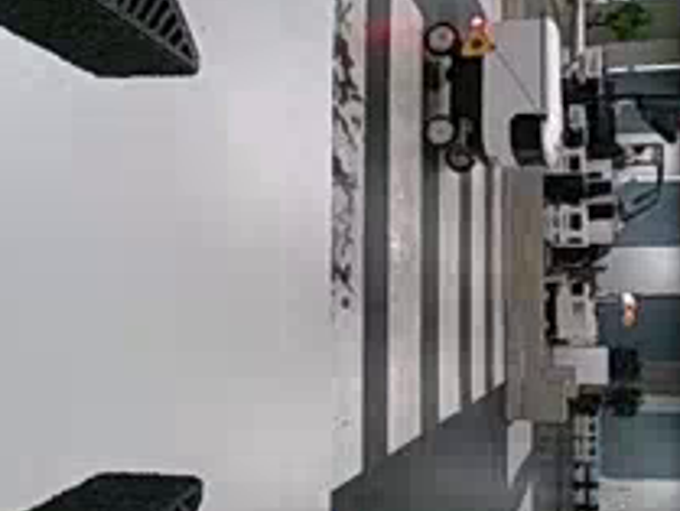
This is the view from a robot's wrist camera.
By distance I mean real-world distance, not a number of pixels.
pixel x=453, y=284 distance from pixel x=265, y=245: 3957 millimeters.
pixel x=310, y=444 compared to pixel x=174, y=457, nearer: Pixel x=174, y=457.
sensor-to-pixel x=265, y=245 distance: 529 millimeters.
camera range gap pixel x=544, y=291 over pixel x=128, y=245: 8048 millimeters.
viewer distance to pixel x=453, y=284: 4404 millimeters.
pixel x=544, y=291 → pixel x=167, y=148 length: 8448 millimeters.
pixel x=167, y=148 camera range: 428 millimeters.
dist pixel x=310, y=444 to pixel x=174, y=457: 187 millimeters.
